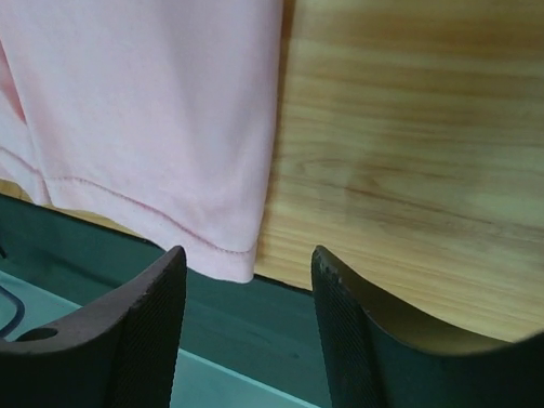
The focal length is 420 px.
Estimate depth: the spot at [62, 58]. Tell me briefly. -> The camera is 16.6 centimetres from the spot at [62, 58].
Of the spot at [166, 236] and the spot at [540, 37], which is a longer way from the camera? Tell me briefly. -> The farther one is the spot at [166, 236].
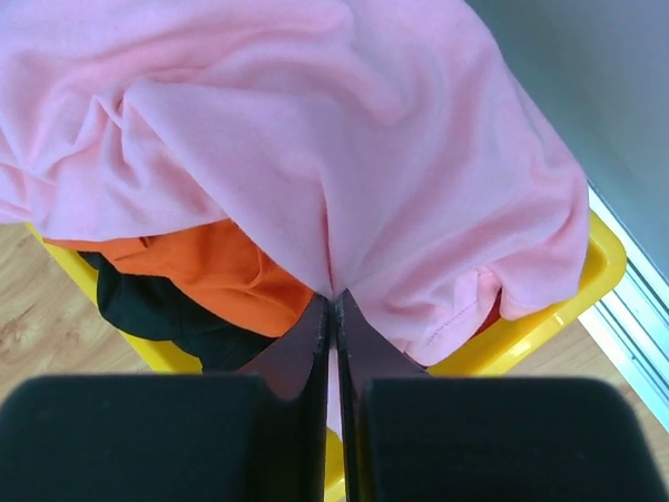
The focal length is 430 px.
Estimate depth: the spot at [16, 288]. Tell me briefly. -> The camera is 34.5 centimetres from the spot at [16, 288].
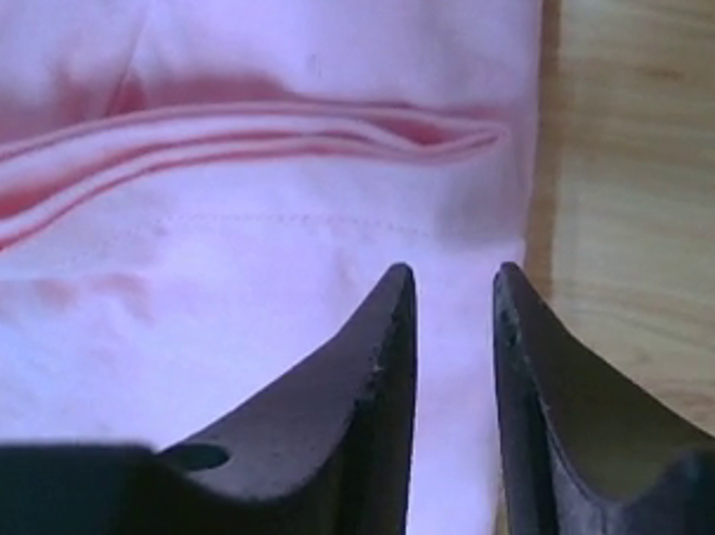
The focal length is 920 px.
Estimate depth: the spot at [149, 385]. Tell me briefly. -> The camera is 21.8 centimetres from the spot at [149, 385].
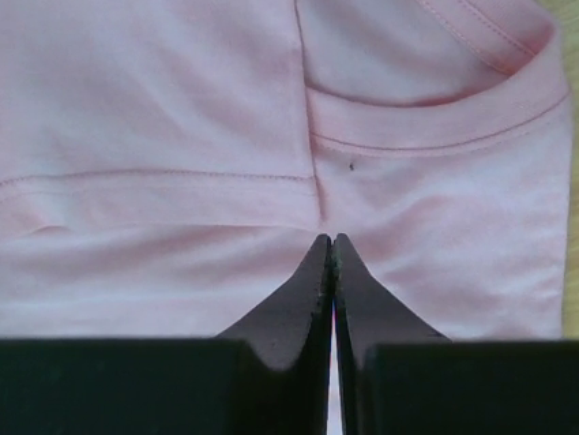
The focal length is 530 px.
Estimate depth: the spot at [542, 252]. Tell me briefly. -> The camera is 18.7 centimetres from the spot at [542, 252].
